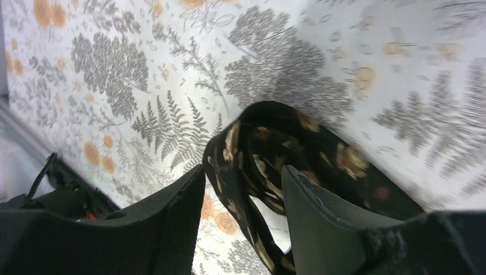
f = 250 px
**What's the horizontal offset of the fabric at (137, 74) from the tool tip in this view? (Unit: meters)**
Should be 0.131 meters to the left.

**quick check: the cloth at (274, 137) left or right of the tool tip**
Pretty sure it's right.

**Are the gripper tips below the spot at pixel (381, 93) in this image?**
Yes.

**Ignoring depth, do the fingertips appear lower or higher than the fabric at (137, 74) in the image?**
In the image, the fingertips appear lower than the fabric at (137, 74).

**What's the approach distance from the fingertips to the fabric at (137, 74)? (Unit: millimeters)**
172 millimeters along the approach axis.

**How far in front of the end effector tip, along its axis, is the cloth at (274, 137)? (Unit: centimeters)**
Estimated 4.8 centimeters.

